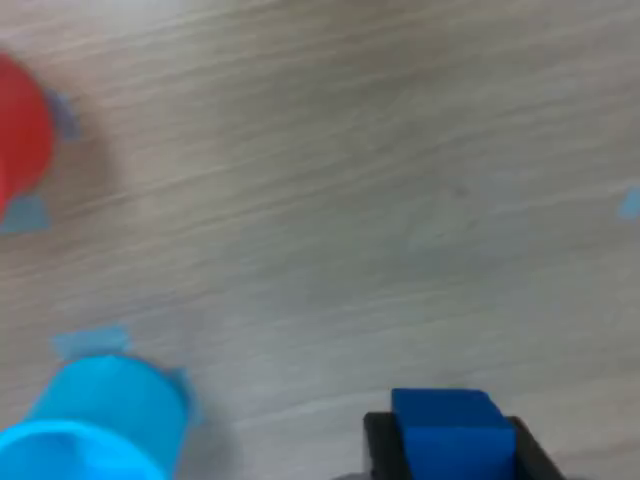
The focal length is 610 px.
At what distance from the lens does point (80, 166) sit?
31.4 cm

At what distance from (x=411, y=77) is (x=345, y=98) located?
0.03 meters

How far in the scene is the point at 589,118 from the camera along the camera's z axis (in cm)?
30.0

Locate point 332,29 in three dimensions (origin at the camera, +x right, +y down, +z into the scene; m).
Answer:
(0.006, -0.099, 0.285)

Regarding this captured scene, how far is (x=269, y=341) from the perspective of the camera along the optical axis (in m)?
0.35

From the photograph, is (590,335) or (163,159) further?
(590,335)

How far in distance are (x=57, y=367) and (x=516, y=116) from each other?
0.29m

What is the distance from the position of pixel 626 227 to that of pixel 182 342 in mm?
250

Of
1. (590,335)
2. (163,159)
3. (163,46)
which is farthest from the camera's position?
(590,335)

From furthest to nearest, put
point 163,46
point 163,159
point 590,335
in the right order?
point 590,335 → point 163,159 → point 163,46

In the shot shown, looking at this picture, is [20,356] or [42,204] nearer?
[42,204]

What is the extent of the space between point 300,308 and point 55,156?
0.495 ft

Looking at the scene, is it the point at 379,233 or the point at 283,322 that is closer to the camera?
the point at 379,233

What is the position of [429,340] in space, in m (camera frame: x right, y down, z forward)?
(0.063, 0.057, 0.352)

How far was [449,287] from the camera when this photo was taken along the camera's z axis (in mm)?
338

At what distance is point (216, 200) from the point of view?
12.60 inches

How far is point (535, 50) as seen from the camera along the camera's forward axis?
28.8 centimetres

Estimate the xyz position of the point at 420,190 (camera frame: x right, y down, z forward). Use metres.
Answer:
(0.052, -0.027, 0.316)

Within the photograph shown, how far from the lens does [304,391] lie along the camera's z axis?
1.207 feet

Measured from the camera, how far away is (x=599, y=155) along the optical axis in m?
0.31

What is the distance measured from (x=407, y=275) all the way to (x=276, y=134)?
0.10m

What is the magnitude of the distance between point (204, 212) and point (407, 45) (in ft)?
0.43

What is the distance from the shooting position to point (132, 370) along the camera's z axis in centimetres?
34.7
